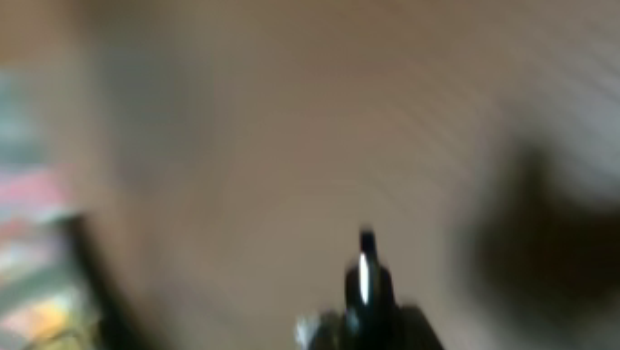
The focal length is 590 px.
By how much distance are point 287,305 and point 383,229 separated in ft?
0.207

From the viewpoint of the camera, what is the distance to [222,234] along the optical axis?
0.196 m

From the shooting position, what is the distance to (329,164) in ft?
0.399

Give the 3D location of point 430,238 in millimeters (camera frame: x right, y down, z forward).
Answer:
(21, 11, 100)

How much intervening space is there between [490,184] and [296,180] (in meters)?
0.061

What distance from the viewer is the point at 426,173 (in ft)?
0.313

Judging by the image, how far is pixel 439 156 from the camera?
91mm

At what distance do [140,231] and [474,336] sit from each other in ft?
0.758

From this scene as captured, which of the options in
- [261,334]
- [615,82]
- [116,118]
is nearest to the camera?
[615,82]

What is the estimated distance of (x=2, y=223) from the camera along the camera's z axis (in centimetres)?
91.6

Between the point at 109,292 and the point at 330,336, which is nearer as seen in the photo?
the point at 330,336

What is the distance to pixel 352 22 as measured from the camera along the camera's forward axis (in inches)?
3.92

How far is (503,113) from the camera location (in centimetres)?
7.7

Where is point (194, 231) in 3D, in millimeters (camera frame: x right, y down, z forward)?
(-42, 20, 222)

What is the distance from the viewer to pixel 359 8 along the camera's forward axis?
9.7 centimetres

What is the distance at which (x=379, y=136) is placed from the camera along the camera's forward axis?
0.339 ft

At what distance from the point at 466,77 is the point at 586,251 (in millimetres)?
28

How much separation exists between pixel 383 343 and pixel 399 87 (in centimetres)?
3.9

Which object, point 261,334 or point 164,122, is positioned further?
point 164,122

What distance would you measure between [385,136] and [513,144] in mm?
29

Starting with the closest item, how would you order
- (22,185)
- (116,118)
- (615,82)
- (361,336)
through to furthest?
(615,82) → (361,336) → (116,118) → (22,185)

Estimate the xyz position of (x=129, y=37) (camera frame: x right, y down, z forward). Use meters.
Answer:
(-0.065, -0.050, 0.217)

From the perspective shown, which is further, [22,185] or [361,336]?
[22,185]
